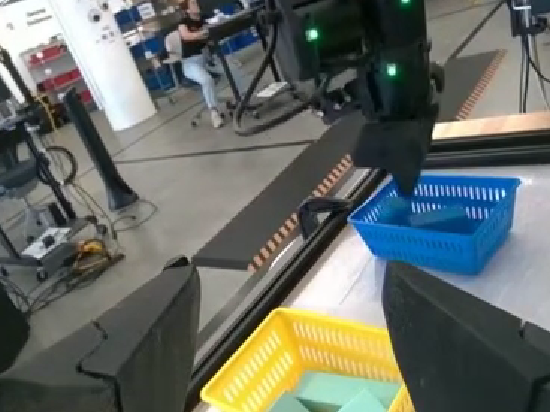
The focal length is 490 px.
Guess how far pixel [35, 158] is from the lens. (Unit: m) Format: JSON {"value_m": 3.20}
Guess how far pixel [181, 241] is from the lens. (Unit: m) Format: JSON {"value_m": 2.93}
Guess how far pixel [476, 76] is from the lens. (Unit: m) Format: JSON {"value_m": 3.29}
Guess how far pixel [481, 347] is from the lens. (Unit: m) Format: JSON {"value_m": 0.07}
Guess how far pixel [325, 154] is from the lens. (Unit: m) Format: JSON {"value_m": 3.26}
